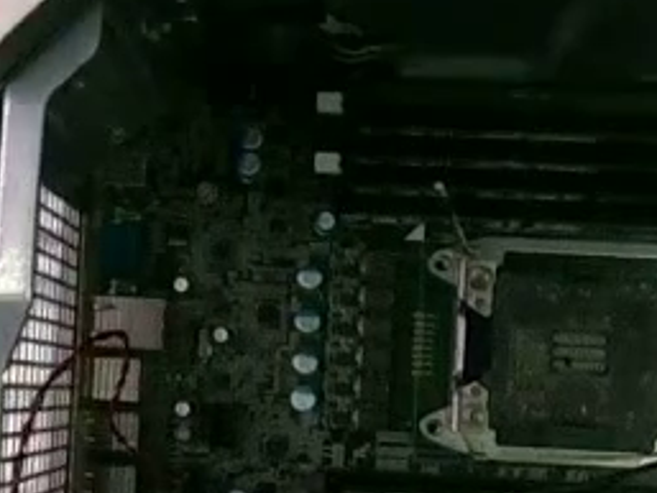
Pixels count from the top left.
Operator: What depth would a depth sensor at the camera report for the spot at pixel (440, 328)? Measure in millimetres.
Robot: 349
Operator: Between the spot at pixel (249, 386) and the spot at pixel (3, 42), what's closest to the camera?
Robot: spot at pixel (3, 42)
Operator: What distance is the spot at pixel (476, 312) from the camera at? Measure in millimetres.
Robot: 349
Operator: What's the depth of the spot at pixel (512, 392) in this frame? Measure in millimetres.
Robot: 345
